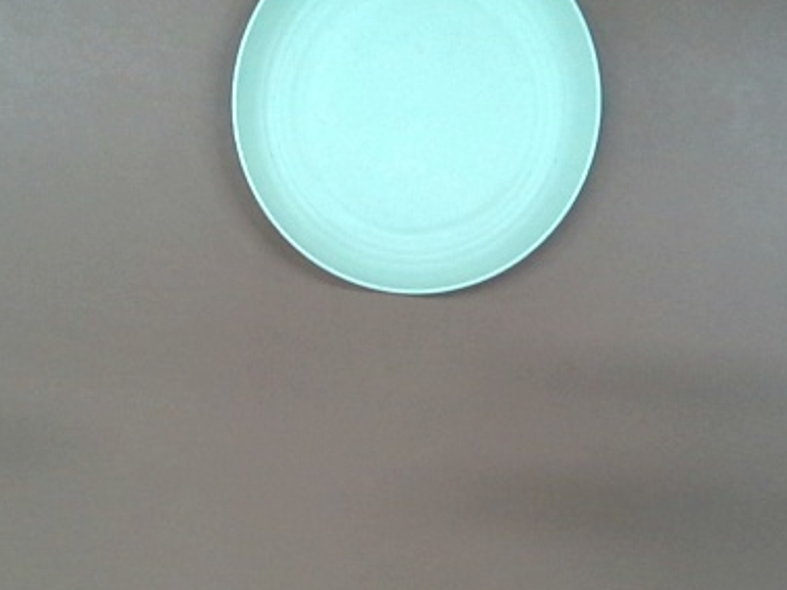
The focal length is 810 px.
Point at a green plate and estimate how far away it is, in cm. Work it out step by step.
Pixel: (418, 75)
Opposite edges: (233, 100), (601, 100)
Apparent size = 601 - 233 = 368 px
Real size ≈ 22.4 cm
Distance from the camera = focal length · real size / apparent size = 810 · 22.4 / 368 = 49.3 cm
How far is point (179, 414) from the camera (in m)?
0.561
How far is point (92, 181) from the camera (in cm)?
52.2
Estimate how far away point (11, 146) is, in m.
0.516
